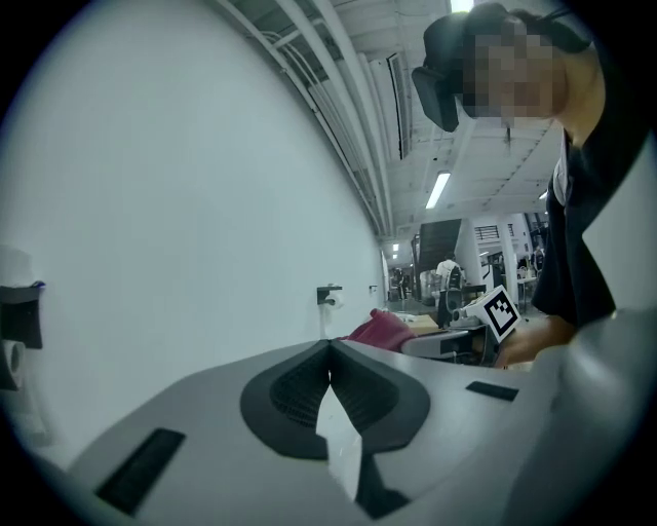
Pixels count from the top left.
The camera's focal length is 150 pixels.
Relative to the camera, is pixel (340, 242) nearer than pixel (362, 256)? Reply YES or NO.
YES.
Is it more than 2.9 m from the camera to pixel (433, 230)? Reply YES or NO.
YES.
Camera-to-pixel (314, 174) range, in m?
1.01 m.
